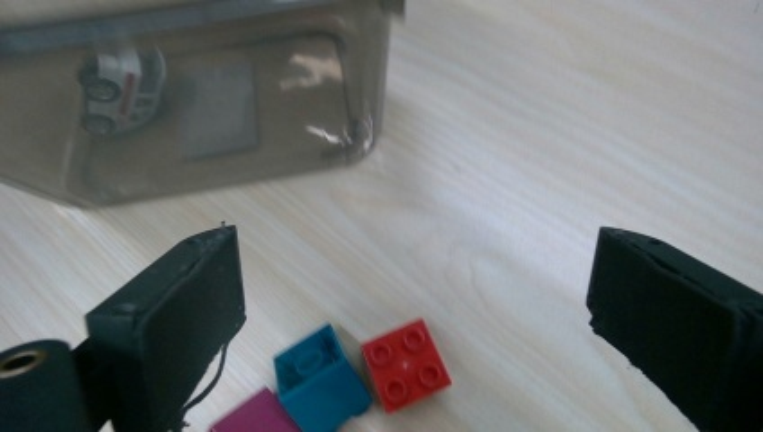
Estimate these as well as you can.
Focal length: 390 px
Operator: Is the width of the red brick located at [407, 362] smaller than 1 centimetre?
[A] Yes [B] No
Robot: [B] No
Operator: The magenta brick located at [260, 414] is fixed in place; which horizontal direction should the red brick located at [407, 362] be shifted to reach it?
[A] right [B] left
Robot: [B] left
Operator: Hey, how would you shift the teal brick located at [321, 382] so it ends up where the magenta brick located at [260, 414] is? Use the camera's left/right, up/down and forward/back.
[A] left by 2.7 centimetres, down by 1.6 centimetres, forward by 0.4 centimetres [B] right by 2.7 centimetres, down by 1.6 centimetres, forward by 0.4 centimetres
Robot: [A] left by 2.7 centimetres, down by 1.6 centimetres, forward by 0.4 centimetres
